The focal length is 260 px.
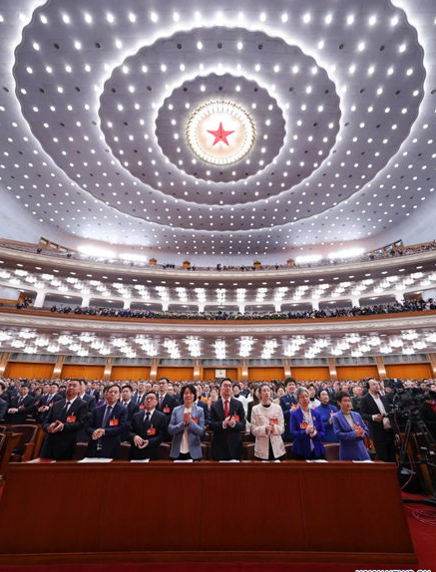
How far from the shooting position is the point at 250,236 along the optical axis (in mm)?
24161

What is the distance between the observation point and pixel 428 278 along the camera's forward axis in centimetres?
1895

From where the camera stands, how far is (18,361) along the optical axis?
17.1 metres

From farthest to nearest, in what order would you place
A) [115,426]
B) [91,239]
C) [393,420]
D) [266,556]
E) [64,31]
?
[91,239], [64,31], [393,420], [115,426], [266,556]

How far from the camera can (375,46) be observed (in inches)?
439

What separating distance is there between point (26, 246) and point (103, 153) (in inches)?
358

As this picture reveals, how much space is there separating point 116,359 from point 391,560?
19.1 meters

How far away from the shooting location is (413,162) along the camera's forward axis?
15.8 metres

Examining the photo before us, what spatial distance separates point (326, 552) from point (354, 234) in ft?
81.6

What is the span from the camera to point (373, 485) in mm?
2413

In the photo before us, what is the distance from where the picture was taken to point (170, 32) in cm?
1093

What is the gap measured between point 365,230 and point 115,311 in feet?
71.8

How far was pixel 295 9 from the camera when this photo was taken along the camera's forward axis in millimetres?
10221

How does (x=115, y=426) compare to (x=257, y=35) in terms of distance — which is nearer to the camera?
(x=115, y=426)

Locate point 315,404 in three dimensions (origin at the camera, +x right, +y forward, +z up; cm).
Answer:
(191, 510, -232)

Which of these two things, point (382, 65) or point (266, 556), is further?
point (382, 65)

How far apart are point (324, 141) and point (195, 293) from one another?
1447cm

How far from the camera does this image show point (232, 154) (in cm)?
1658

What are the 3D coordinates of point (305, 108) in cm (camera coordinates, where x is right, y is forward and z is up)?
(454, 1345, 923)

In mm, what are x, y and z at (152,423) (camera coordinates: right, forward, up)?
(-875, 3417, -1817)

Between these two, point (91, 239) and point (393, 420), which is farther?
point (91, 239)

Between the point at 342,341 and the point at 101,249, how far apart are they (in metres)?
22.0

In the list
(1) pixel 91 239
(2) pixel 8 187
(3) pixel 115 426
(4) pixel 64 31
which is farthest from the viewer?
(1) pixel 91 239
